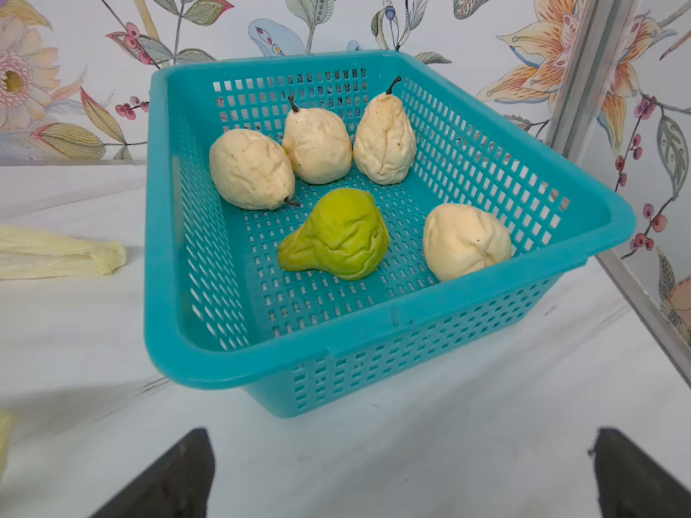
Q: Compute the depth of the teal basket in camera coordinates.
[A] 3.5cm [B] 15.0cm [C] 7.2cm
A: [B] 15.0cm
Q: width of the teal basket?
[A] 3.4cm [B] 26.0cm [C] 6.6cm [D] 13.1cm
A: [B] 26.0cm
